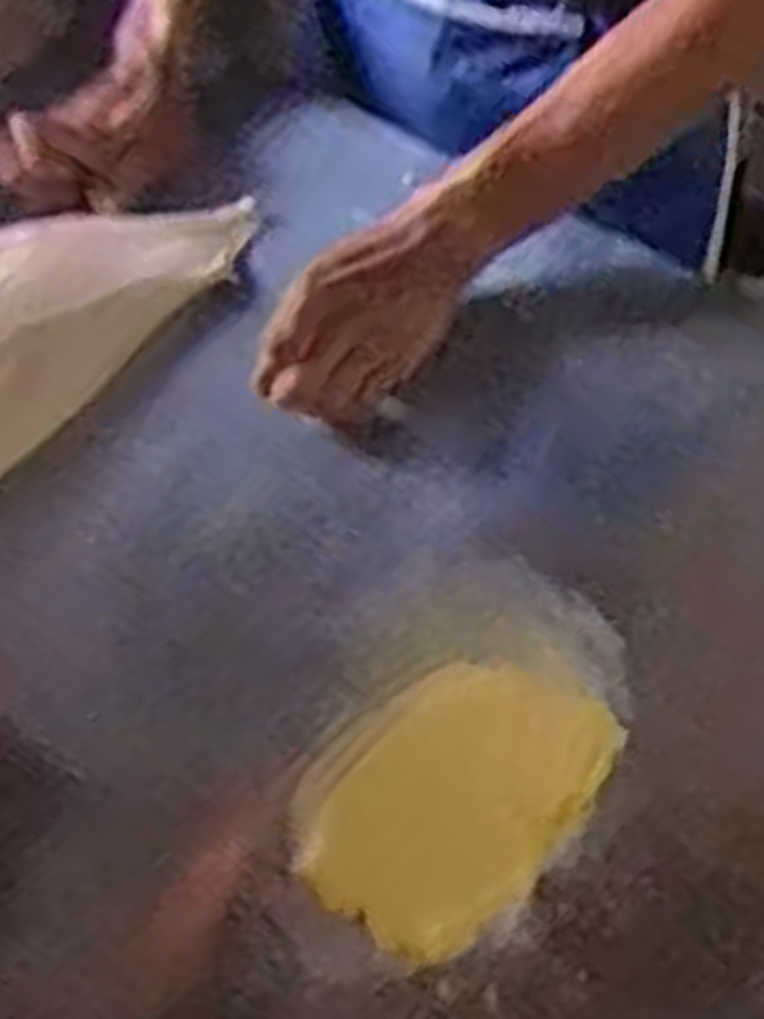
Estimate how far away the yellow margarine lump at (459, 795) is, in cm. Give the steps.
Edges: (560, 682), (337, 913)
Physical size ≈ 14.1 cm
Size in pixels = √((560 − 337)² + (913 − 682)²) = 321 px
Focal length ≈ 1580 px
Distance from the camera = focal length × physical size / size in pixels = 1580 × 14.1 / 321 = 69.4 cm
